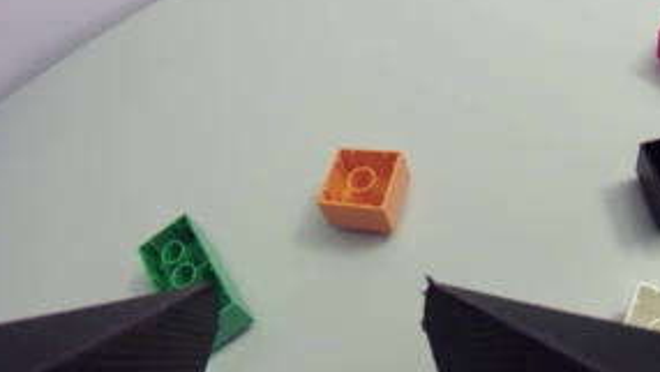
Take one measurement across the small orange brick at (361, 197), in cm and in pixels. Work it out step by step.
Actual size ≈ 3.7 cm
Opposite edges: (359, 231), (364, 150)
Size in pixels = √((364 − 359)² + (231 − 150)²) = 81 px
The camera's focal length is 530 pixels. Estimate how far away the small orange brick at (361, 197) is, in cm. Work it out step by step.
Depth = focal length × actual size ÷ size in pixels = 530 × 3.7 ÷ 81 = 24.2 cm
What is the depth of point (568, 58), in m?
0.26
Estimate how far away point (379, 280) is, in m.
0.22
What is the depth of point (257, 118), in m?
0.32
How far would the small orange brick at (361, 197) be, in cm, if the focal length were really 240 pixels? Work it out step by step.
Depth = focal length × actual size ÷ size in pixels = 240 × 3.7 ÷ 81 = 11.0 cm
